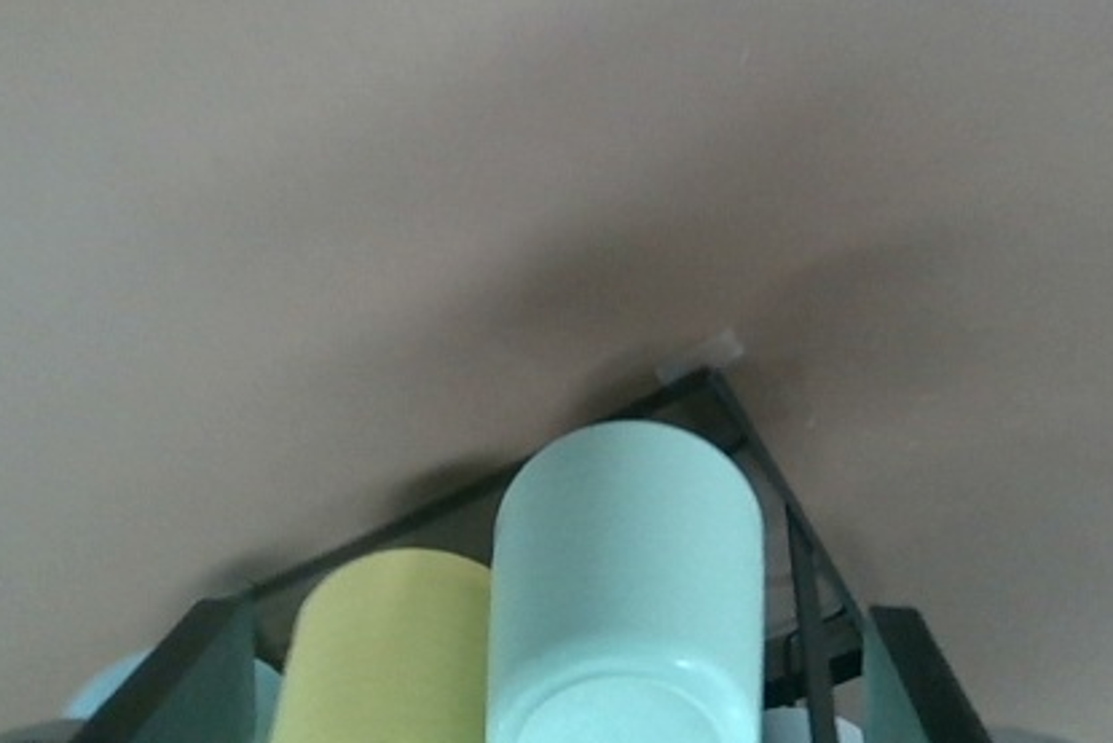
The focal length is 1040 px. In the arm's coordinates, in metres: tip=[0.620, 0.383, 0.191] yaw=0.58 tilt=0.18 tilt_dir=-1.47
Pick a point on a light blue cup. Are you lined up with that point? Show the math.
Light blue cup: pixel (626, 535)
Spot straight below the gripper: (645, 272)
Offset right in the image ≈ 0.005 m
Offset up in the image ≈ -0.019 m
Image right, in the arm's axes = (cos(yaw), sin(yaw)) = (cos(0.58), sin(0.58)) = (0.836, 0.548)
Image up, in the arm's axes = (-sin(yaw), cos(yaw)) = (-0.548, 0.836)
Move = offset right × image right + offset up × image up = 0.005 × (0.836, 0.548) + (-0.019) × (-0.548, 0.836) = (0.015, -0.013) m
New position = tip + move = (0.620, 0.383) + (0.015, -0.013) = (0.635, 0.370) m
Distance to move = √(0.015² + (-0.013)²) = 0.01985 m
Lined up (within 0.02 m)? 0.01985 < 0.02, so yes
